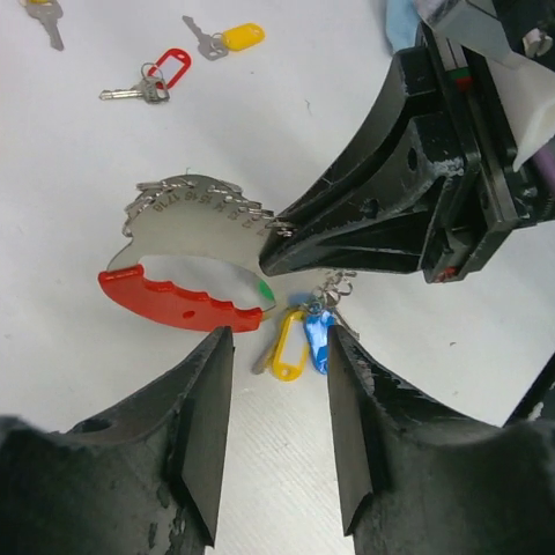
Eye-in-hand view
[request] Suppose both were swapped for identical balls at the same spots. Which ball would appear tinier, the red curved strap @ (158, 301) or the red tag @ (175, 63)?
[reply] the red tag
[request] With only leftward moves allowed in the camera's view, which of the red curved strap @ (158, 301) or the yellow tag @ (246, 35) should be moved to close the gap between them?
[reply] the yellow tag
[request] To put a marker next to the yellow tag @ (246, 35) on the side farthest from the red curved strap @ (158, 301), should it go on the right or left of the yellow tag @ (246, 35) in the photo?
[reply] right
